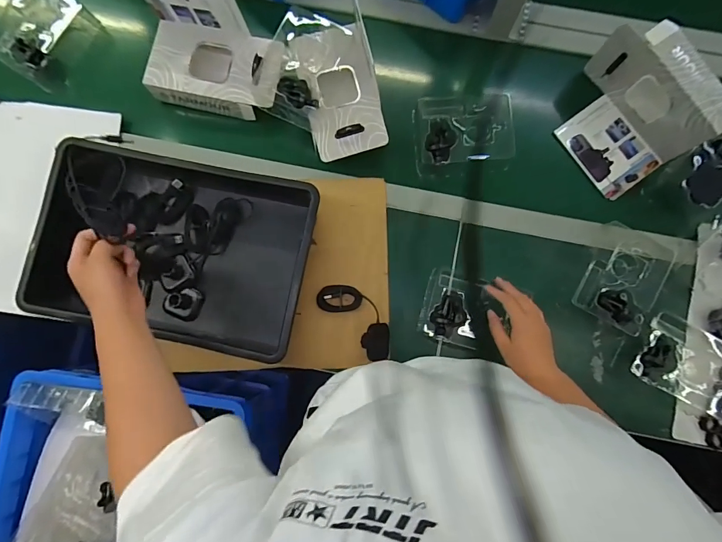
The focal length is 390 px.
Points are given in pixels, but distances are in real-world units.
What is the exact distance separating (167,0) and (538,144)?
2.191 feet

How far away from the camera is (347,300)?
0.655 metres

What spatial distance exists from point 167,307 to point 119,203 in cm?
19.3

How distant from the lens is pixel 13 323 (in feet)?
2.818

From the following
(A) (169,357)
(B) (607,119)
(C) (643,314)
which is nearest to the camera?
(C) (643,314)

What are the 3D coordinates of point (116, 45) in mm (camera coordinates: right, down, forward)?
(-482, -442, 788)

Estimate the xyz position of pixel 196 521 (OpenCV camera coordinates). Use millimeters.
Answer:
(-98, 150, 229)

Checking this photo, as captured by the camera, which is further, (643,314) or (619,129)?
(619,129)

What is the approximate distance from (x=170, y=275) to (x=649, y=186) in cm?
83.7

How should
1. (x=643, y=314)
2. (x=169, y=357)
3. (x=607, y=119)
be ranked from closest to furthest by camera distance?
(x=643, y=314)
(x=607, y=119)
(x=169, y=357)

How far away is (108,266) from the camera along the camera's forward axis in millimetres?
443

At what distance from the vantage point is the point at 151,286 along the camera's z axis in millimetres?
670

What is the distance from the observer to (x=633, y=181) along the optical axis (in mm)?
683

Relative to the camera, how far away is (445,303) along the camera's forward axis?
625 millimetres

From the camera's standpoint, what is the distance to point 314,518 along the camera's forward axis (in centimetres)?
20.7

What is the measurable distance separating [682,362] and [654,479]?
0.453 meters

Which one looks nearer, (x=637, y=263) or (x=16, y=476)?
(x=637, y=263)

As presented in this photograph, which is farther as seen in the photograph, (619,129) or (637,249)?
(619,129)

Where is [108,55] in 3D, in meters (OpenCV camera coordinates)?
(-0.499, -0.423, 0.789)

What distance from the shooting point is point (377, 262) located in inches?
26.35

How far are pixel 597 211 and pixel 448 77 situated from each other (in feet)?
1.438

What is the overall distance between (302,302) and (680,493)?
52.4 cm

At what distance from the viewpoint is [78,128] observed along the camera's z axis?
2.310 ft
